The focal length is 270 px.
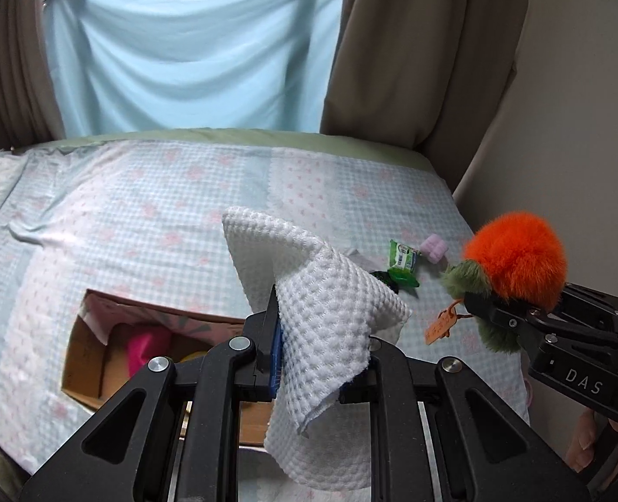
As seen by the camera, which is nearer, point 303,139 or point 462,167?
point 303,139

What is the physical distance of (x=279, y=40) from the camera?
0.708 m

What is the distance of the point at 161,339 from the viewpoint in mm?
354

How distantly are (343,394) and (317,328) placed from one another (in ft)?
0.073

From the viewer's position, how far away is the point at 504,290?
0.117 meters

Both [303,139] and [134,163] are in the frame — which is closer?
[134,163]

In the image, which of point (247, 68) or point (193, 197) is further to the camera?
point (247, 68)

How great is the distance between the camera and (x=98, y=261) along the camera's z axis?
434 mm

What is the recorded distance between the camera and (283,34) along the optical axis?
689mm

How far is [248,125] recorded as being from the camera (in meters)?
0.984

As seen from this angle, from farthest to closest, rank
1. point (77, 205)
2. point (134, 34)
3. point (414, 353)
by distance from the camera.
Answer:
point (134, 34), point (77, 205), point (414, 353)

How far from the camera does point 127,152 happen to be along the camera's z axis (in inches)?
24.70

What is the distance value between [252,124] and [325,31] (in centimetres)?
47.6

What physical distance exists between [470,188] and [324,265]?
3.198 feet

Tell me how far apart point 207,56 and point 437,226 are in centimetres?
93.9

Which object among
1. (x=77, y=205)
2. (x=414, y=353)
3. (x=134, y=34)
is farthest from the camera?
(x=134, y=34)

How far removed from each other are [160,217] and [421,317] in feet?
1.902

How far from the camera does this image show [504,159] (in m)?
0.648

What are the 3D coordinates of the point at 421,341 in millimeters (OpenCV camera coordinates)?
(206, 170, 446)

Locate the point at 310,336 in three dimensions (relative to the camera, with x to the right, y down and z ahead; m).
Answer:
(0.001, 0.026, 0.080)

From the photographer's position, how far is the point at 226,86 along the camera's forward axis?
831 mm

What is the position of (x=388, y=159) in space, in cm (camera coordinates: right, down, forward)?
(24.8, -28.1, 77.0)

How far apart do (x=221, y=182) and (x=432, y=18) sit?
72.2cm
